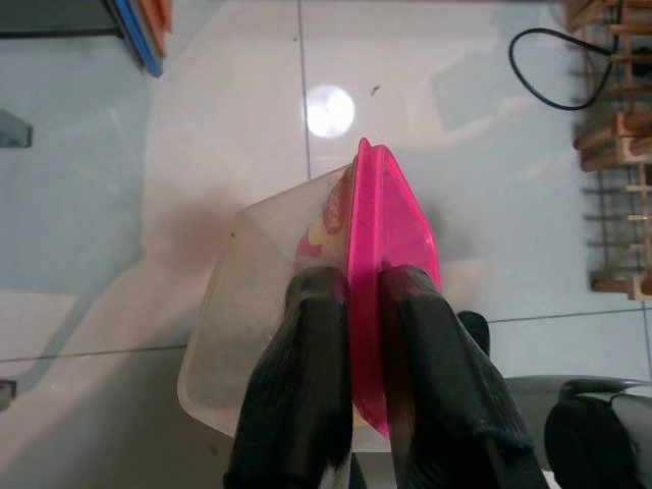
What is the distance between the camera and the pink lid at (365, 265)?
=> 9.5 cm.
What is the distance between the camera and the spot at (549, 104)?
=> 70.2 cm.
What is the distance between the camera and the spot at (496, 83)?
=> 69.3 cm.
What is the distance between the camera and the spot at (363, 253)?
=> 9.7 cm.
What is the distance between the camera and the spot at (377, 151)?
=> 12.2 cm.
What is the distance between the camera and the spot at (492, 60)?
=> 69.5 cm.
